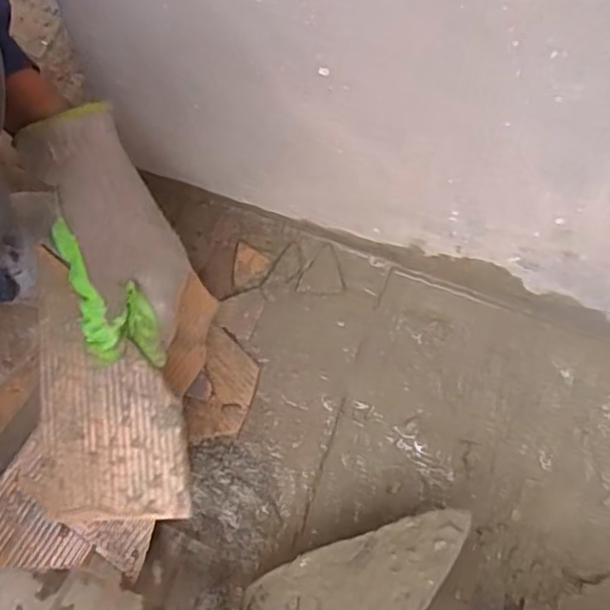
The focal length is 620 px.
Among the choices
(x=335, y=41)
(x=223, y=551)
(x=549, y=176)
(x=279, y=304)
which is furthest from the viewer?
(x=279, y=304)

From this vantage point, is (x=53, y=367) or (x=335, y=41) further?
(x=53, y=367)

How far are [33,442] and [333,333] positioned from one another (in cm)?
26.7

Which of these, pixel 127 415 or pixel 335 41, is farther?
pixel 127 415

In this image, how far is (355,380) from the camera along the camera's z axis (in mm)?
556

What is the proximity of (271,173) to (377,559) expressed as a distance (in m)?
0.29

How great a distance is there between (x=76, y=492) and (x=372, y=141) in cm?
30.2

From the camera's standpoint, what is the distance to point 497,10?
278 millimetres

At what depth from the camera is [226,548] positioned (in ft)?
1.66

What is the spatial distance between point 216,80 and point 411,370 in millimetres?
307

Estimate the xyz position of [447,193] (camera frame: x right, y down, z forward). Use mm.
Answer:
(98, -78, 434)

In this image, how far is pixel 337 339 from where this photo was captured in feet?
1.84

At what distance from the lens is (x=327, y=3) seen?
11.97 inches

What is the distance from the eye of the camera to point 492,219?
17.70 inches

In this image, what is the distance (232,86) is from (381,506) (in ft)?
1.17

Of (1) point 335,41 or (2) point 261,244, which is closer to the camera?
(1) point 335,41

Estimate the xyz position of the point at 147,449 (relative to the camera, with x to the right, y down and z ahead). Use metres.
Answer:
(-0.102, 0.094, 0.399)

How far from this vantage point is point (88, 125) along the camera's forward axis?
0.35m

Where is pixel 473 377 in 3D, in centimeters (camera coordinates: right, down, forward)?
(14.7, 6.3, 56.5)

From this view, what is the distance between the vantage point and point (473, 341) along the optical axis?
57.2 cm

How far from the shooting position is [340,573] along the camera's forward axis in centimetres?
42.1

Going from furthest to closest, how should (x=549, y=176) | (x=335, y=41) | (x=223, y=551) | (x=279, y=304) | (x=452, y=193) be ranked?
1. (x=279, y=304)
2. (x=223, y=551)
3. (x=452, y=193)
4. (x=549, y=176)
5. (x=335, y=41)

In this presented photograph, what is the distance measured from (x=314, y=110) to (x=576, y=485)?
15.16 inches
